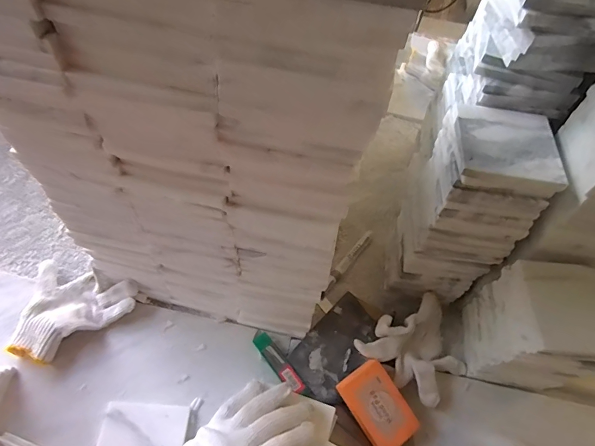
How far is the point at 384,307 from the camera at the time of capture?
1.982ft

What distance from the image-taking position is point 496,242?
0.458 meters

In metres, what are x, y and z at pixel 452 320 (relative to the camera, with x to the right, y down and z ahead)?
(0.238, 0.150, 0.604)

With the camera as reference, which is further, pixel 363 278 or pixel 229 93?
pixel 363 278

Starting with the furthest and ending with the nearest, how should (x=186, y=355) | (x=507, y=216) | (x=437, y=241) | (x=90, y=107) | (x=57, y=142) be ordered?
(x=186, y=355) → (x=437, y=241) → (x=507, y=216) → (x=57, y=142) → (x=90, y=107)

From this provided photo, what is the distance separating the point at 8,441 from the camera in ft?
1.421

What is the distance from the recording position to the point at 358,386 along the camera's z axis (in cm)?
48.7

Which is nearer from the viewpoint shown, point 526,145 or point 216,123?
point 216,123

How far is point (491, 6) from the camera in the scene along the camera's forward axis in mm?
445

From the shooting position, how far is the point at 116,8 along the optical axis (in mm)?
220

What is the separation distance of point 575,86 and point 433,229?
0.679 feet

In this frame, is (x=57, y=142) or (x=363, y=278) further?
(x=363, y=278)

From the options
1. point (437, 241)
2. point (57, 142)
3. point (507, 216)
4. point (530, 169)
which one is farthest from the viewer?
point (437, 241)

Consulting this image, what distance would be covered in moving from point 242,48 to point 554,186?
334 millimetres

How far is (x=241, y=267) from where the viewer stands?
0.451m

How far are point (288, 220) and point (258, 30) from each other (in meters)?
0.186

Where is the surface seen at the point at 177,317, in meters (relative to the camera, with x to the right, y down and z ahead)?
(-0.174, 0.138, 0.569)

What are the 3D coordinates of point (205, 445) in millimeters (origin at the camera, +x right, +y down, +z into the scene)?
(-92, 222, 391)

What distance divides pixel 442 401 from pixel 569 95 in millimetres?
401

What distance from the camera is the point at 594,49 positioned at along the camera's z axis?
39.3 centimetres

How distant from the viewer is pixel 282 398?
0.432m

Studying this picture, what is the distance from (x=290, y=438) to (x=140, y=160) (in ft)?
1.018

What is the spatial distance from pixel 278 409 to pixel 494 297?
11.58 inches
